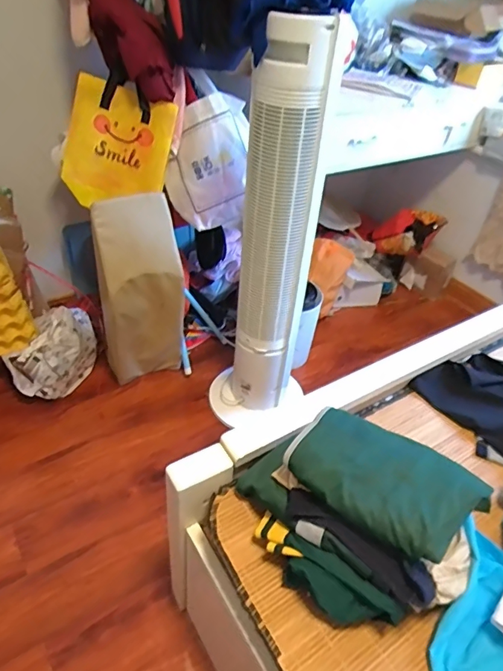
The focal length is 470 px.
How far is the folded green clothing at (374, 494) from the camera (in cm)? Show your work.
Endpoints: (298, 434), (460, 527)
Actual size ≈ 25.8 cm
Size in the image = √((460 - 298)² + (527 - 434)²) = 187 px
Distance from the camera = focal length · actual size / size in the image = 470 · 25.8 / 187 = 64.8 cm
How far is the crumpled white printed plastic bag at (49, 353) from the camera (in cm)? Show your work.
Endpoints: (2, 357), (96, 357)
Actual size ≈ 29.1 cm
Size in the image = 96 - 2 = 94 px
Distance from the camera = focal length · actual size / size in the image = 470 · 29.1 / 94 = 145.5 cm
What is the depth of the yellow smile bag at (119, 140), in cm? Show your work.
Endpoints: (130, 84), (106, 200)
Actual size ≈ 29.6 cm
Size in the image = √((130 - 106)² + (200 - 84)²) = 118 px
Distance from the camera = focal length · actual size / size in the image = 470 · 29.6 / 118 = 117.9 cm
